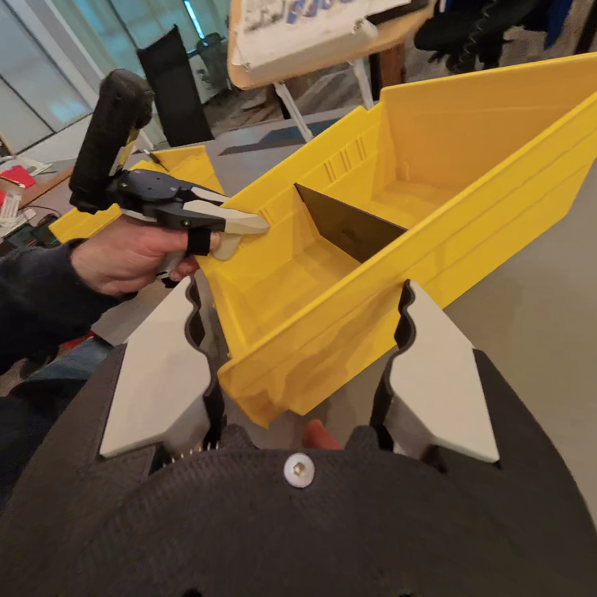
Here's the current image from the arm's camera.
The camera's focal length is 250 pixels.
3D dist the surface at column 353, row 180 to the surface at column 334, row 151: 1.6 inches.
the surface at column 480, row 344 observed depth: 8.1 inches.
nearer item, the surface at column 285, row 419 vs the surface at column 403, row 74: The surface at column 285, row 419.
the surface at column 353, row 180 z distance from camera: 12.2 inches.
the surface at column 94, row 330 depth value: 15.9 inches.
